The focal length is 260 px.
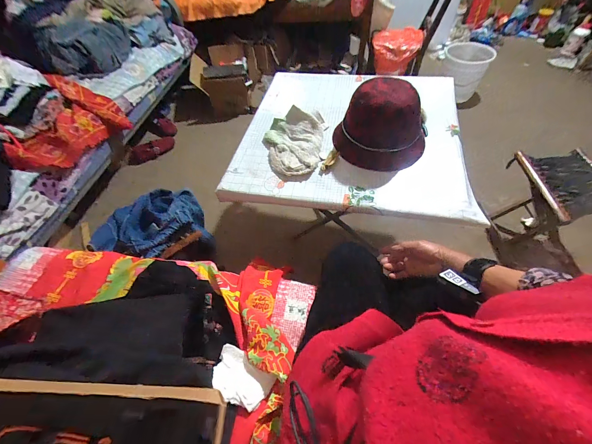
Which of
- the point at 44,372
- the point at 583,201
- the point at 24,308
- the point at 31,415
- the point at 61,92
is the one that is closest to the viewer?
the point at 31,415

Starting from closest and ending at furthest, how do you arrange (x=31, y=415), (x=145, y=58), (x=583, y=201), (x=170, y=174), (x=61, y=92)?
(x=31, y=415) < (x=583, y=201) < (x=61, y=92) < (x=145, y=58) < (x=170, y=174)

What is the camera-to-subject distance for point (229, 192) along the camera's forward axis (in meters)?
0.661

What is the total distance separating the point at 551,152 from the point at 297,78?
7.724 feet

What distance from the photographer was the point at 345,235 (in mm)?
1191

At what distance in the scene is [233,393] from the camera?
46.9 centimetres

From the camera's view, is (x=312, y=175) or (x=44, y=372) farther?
(x=312, y=175)

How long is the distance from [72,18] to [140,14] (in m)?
0.269

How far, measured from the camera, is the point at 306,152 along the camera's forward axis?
0.704m

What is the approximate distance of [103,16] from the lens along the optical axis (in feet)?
3.792

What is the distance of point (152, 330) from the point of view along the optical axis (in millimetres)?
476

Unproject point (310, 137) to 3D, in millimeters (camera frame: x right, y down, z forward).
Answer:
(40, -234, 730)

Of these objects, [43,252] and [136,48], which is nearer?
[43,252]

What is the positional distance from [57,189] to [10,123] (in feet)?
0.858

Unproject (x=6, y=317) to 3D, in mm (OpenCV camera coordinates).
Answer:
(-576, 190, 525)

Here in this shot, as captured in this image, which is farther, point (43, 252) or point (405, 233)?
point (405, 233)

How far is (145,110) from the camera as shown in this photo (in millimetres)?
1301

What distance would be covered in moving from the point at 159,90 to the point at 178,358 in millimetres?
1404

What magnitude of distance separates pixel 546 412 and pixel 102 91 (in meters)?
1.533

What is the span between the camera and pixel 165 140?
1.431 m

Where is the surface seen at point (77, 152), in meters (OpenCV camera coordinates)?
(-0.811, -0.257, 0.981)

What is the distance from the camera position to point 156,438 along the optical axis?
14.58 inches

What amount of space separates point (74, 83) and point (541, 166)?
6.181ft
